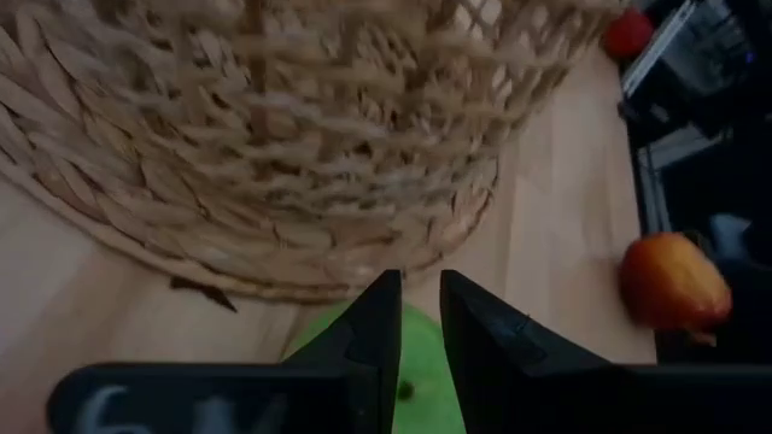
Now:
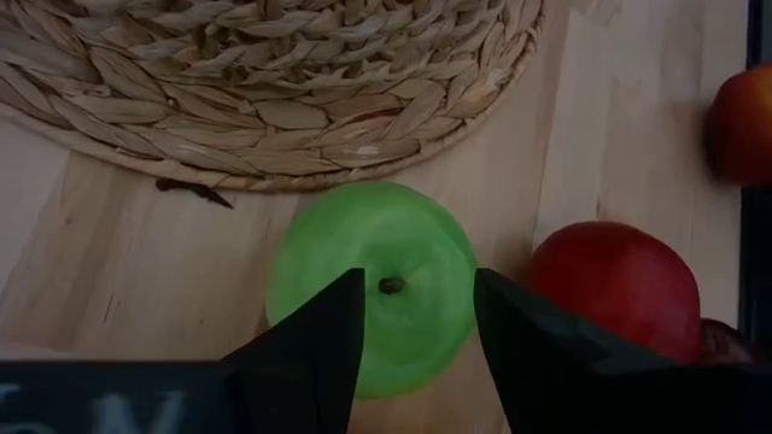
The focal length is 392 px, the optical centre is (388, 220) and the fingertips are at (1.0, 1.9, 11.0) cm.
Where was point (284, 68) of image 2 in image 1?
[319, 196]
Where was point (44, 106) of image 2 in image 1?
[89, 201]
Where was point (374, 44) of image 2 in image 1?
[392, 188]
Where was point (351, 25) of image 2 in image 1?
[382, 174]
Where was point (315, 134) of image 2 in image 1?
[321, 252]
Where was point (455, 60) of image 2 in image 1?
[436, 205]
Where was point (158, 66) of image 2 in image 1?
[209, 181]
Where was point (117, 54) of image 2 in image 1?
[167, 165]
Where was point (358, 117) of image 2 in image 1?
[358, 242]
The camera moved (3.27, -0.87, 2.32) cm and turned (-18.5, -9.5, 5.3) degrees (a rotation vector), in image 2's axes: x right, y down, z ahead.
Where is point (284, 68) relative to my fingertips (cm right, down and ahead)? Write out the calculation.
Match in image 1: (319, 196)
Lens distortion: small
Corrected for the turn = (319, 196) rotated by (18.5, 9.5, -5.3) degrees = (374, 67)
Disparity in x = 374 - 284 = 90 px
Pixels from centre = 374 - 388 = -14 px
Depth = (focal length * move right - pixels from centre * move ahead) / disparity = (392 * 3.27 - (-14) * 2.32) / 90 = (1281.84 - (-32.48)) / 90 = 1314.32 / 90 = 14.6 cm
Right of the camera = (x - centre x) * depth / focal length = (284 - 388) * 14.6 / 392 = -3.9 cm
Down from the camera = (y - centre y) * depth / focal length = (68 - 220) * 14.6 / 392 = -5.7 cm
Offset = (right, down, depth) - fingertips = (-3.9, -5.7, 14.6) - (1.0, 1.9, 11.0) = (-4.9, -7.6, 3.6) cm
Between the fingers? no
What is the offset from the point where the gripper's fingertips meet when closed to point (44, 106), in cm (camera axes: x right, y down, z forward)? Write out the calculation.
Match in image 1: (89, 201)
Lens distortion: small
Corrected for the turn = (89, 201) rotated by (18.5, 9.5, -5.3) degrees = (162, 101)
Disparity in x = 162 - 44 = 118 px
Pixels from centre = 162 - 388 = -226 px
Depth = (focal length * move right - pixels from centre * move ahead) / disparity = (392 * 3.27 - (-226) * 2.32) / 118 = (1281.84 - (-524.32)) / 118 = 1806.16 / 118 = 15.3 cm
Right of the camera: about -13.7 cm
Down from the camera: about -4.5 cm
Offset = (right, down, depth) - fingertips = (-13.7, -4.5, 15.3) - (1.0, 1.9, 11.0) = (-14.7, -6.4, 4.3) cm
Between the fingers? no
